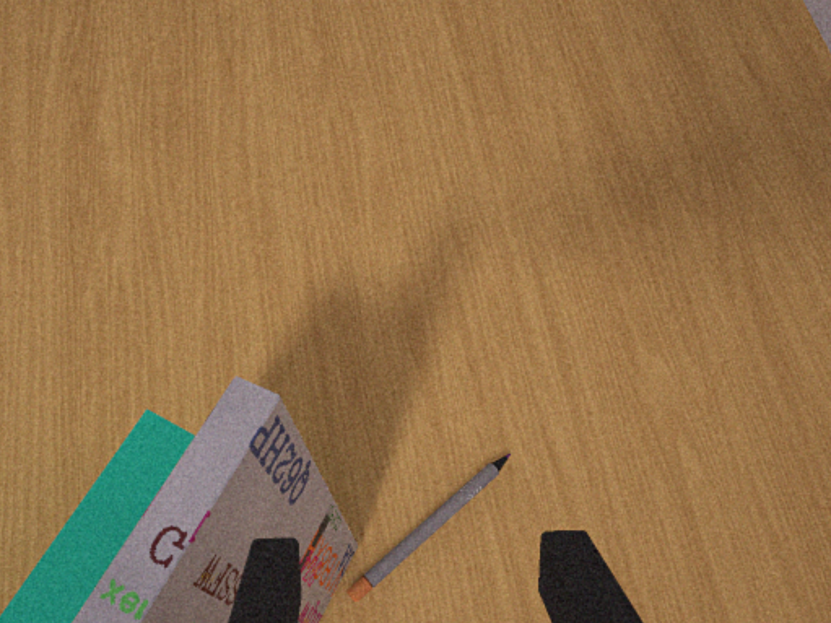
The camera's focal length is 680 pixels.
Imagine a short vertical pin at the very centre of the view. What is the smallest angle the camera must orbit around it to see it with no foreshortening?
About 62°

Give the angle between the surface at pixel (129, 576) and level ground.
About 15°

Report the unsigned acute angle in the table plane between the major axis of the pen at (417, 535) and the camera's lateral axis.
About 42°

